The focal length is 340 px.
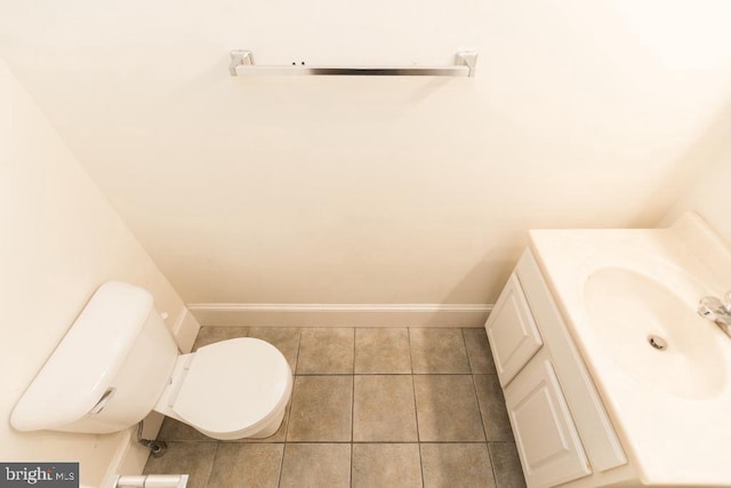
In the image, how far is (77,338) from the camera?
3.27ft

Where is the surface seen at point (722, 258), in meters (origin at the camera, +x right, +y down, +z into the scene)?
(1.05, 0.04, 1.00)

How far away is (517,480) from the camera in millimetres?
1358

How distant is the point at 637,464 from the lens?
0.71 meters

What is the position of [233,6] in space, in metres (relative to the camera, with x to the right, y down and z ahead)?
(-0.30, -0.54, 0.77)

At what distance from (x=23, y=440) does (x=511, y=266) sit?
1702 mm

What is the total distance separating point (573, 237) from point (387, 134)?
0.71 m

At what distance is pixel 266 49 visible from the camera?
0.84 metres

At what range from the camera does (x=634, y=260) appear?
108 centimetres

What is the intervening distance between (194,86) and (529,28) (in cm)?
85

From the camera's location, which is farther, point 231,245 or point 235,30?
point 231,245

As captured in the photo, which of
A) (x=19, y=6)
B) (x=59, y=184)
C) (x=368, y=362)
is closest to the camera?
(x=19, y=6)

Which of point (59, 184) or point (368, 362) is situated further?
point (368, 362)

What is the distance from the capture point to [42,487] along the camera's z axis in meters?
0.91

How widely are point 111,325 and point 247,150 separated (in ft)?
2.18

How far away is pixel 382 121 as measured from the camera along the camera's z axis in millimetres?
984

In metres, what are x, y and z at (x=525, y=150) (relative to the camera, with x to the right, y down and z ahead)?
(0.49, -0.29, 1.05)

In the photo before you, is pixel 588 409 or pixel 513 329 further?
pixel 513 329

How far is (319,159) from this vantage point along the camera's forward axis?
42.6 inches

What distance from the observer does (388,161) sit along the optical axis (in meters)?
1.09

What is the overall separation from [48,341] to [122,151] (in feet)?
1.93

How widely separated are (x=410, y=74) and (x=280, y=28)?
326 millimetres

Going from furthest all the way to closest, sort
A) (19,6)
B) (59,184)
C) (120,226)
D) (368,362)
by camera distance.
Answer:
(368,362) → (120,226) → (59,184) → (19,6)
